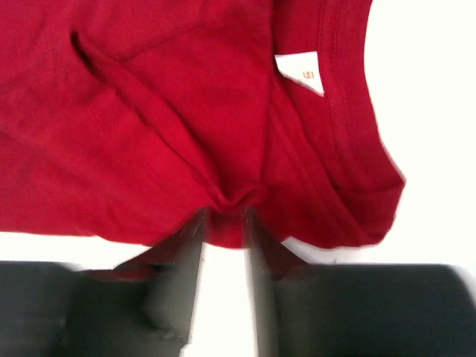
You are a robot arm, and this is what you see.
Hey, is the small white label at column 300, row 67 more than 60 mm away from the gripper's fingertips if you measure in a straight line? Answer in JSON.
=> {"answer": true}
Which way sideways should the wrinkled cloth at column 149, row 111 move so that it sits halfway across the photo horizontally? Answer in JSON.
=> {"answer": "right"}
